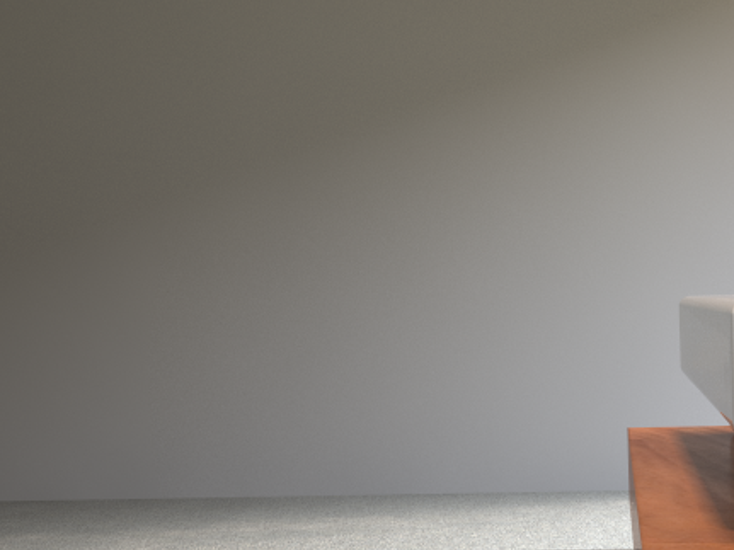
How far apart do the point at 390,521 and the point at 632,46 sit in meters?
2.31

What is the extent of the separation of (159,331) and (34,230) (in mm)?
724

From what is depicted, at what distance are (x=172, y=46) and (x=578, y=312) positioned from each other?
2.15 metres

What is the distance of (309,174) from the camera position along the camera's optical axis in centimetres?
672

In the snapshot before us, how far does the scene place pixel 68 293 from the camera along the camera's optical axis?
22.6 feet

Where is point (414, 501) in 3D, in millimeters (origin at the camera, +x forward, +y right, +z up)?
(6390, 203, -961)

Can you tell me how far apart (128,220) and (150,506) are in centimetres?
128

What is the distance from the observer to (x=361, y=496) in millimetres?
6620

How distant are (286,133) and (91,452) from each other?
1673 millimetres

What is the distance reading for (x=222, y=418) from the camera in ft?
22.2

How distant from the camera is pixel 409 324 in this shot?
21.8ft

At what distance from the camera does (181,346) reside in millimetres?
6802

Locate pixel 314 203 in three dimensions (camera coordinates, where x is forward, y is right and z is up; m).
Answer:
(6.72, -0.23, 0.31)

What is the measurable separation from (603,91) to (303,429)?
78.2 inches

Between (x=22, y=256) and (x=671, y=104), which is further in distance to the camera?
(x=22, y=256)

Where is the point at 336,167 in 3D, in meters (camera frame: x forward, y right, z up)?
(6.70, -0.13, 0.47)

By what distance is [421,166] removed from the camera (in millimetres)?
6638

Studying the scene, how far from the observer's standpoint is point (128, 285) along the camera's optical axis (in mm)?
6845

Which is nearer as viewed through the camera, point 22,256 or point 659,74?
point 659,74

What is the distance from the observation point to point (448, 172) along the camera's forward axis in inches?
261
